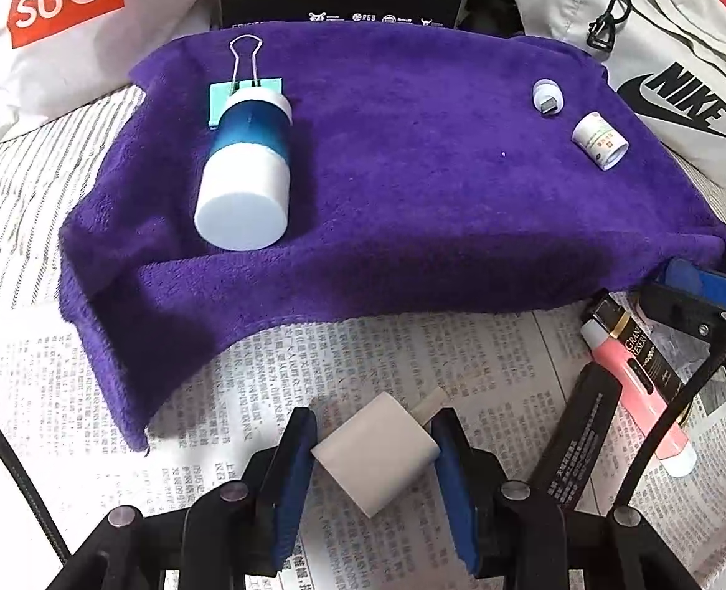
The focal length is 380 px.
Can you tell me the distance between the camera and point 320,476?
0.377 ft

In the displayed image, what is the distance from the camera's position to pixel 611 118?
0.234m

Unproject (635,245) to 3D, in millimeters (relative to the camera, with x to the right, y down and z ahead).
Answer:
(119, -24, 137)

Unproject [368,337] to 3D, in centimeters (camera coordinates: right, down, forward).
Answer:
(0.2, 1.6, 14.2)

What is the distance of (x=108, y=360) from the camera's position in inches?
3.42

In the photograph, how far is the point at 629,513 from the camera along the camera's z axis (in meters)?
0.058

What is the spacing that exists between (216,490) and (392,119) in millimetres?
204

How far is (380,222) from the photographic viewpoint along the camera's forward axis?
0.165m

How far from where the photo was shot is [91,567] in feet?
0.148

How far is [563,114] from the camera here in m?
0.245

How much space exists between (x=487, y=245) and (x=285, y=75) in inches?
7.45

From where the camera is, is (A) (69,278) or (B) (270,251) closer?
(A) (69,278)

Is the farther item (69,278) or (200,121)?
(200,121)

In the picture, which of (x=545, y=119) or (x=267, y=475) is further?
(x=545, y=119)

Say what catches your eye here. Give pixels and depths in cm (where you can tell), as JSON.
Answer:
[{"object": "purple towel", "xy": [411, 200], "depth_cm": 17.4}, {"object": "blue-and-white bottle", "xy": [246, 182], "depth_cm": 12.7}, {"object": "black bar", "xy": [576, 440], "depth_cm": 11.7}, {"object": "pink tube", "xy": [638, 400], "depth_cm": 12.6}, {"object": "white charger plug", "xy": [380, 453], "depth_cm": 9.6}, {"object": "green binder clip", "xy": [243, 88]}]

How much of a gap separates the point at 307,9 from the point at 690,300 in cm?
33.2

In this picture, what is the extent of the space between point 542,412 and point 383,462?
7.6 cm

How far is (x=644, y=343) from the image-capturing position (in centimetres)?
14.3
